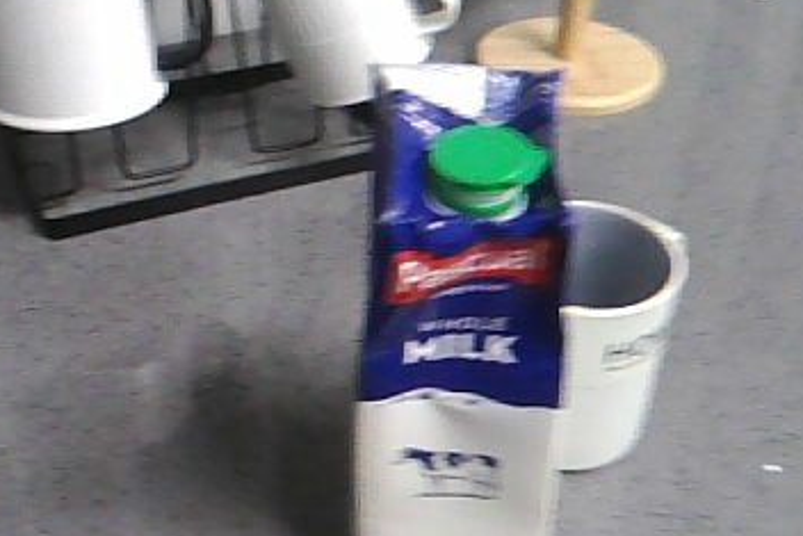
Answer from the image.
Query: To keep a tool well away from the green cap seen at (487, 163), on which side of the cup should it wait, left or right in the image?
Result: Left
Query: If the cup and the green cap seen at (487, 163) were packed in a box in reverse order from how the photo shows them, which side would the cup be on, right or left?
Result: Right
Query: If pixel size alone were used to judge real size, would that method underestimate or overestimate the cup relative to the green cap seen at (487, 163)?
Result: Underestimate
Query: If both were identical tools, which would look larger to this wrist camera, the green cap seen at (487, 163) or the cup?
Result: The green cap
